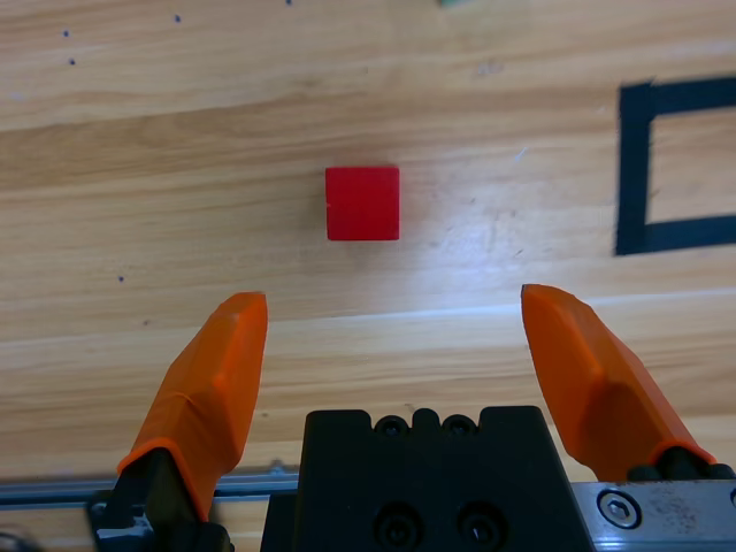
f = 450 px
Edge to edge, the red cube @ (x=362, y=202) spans 3.9 cm.
